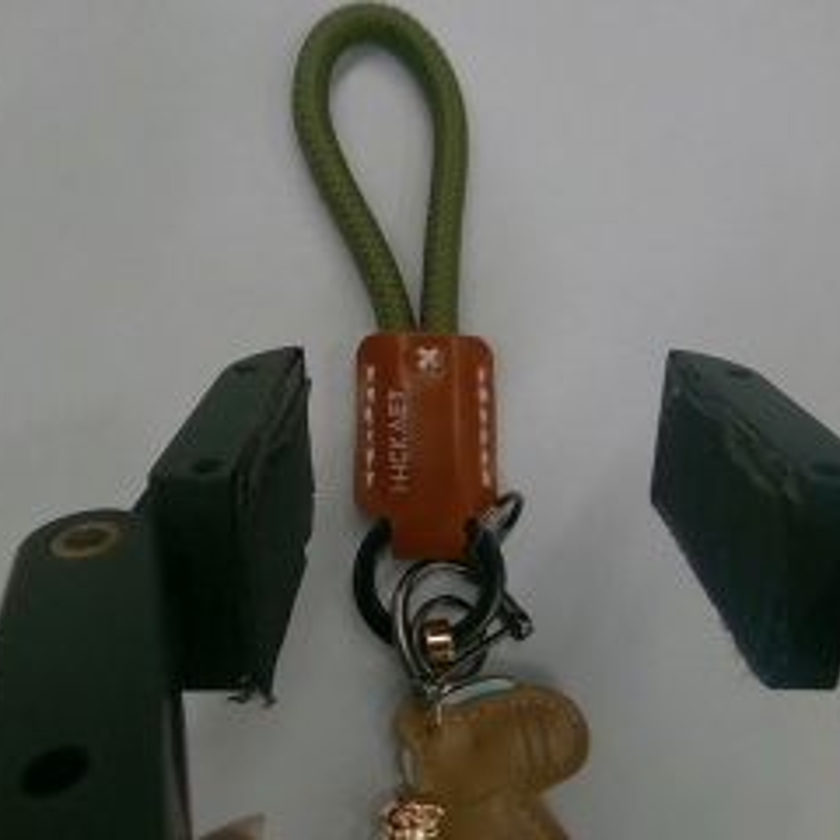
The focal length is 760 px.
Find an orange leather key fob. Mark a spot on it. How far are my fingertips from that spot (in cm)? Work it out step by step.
Where the fingertips would meet: pixel (505, 434), depth ≈ 11.2 cm
Orange leather key fob: pixel (425, 372), depth ≈ 13.4 cm
Ahead = object depth - fingertip depth = 13.4 - 11.2 = 2.2 cm
Right of the fingertips ≈ -1.2 cm
Down from the fingertips ≈ -1.0 cm
Distance = √(ahead² + right² + down²) = √(2.2² + (-1.2)² + (-1.0)²) = 2.7 cm
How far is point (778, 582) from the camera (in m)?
0.079
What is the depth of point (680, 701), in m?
0.152
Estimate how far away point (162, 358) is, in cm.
14.1
